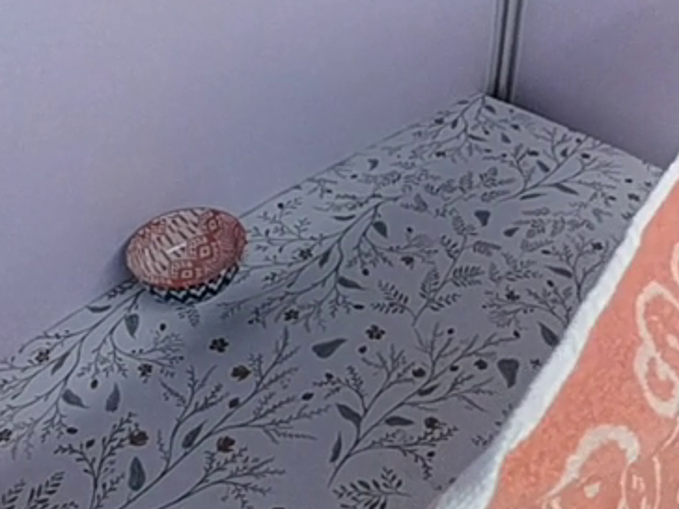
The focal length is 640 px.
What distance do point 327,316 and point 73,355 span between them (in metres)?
0.244

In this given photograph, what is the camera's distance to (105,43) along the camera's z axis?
0.506 meters

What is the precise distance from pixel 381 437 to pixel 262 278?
220mm

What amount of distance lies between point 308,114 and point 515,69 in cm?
41.1

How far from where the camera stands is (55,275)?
22.40 inches

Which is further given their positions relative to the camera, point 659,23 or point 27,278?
point 659,23

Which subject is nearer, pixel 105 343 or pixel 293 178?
pixel 105 343

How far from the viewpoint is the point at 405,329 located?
1.887 ft

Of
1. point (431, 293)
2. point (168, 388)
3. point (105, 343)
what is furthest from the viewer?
point (431, 293)

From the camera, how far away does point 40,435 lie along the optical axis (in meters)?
0.488

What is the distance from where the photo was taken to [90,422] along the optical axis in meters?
0.500

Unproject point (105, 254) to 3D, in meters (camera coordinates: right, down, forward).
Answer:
(-0.232, -0.001, 0.604)

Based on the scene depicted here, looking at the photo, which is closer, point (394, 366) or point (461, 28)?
point (394, 366)

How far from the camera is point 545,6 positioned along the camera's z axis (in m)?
0.860

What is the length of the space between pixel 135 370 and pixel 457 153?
0.493 m

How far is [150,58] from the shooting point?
21.47 inches

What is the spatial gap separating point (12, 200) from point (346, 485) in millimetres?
365

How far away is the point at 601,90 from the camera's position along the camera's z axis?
854 mm

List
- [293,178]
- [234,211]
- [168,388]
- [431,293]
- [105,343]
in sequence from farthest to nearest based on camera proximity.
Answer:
1. [293,178]
2. [234,211]
3. [431,293]
4. [105,343]
5. [168,388]

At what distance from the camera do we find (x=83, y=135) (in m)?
0.530

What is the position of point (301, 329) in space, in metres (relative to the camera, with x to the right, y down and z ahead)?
(-0.035, 0.068, 0.580)

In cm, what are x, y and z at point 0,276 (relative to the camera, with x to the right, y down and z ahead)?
(-30.9, 1.9, 52.5)

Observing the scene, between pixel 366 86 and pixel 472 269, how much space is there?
0.281 meters
